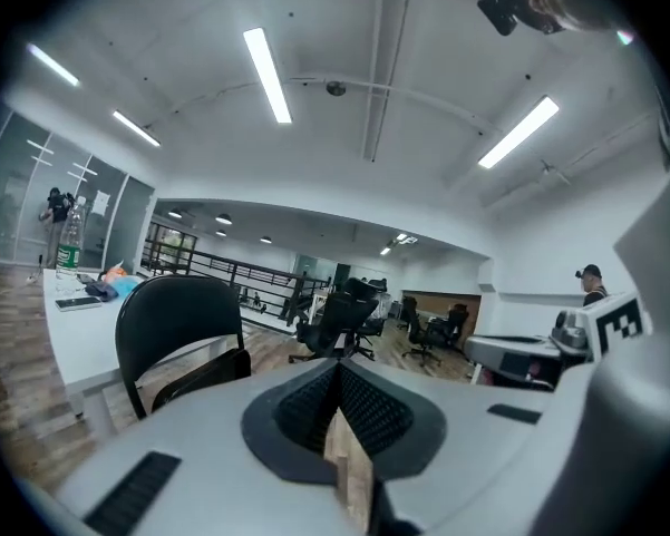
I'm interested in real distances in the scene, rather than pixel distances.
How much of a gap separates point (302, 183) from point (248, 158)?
157.3cm

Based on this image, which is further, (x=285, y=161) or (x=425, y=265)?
(x=425, y=265)

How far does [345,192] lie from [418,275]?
4095 millimetres

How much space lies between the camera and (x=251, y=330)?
2461 mm

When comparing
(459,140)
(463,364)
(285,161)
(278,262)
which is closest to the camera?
(459,140)

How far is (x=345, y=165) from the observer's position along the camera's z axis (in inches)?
120.79

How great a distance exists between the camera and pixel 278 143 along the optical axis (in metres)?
3.091

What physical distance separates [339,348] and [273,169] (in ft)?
11.761

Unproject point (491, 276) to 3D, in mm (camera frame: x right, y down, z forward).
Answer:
(3016, 145, 2560)

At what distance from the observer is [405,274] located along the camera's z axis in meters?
5.610

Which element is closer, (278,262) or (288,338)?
(288,338)

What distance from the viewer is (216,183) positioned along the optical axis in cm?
331.7

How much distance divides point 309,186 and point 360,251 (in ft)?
9.915

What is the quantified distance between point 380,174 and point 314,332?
10.094 ft

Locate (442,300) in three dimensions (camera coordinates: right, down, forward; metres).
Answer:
(3.173, 0.941, 4.442)

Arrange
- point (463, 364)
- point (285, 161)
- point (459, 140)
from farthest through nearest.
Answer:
point (285, 161)
point (463, 364)
point (459, 140)

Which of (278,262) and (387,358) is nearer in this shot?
(387,358)

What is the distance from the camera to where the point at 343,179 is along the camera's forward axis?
3.075m

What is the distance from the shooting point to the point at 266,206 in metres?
3.264

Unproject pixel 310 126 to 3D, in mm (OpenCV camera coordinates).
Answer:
(-448, -2600, 2566)

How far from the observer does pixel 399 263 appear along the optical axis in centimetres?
565.3

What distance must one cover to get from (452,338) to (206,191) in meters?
6.789

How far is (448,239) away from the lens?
2.836 meters
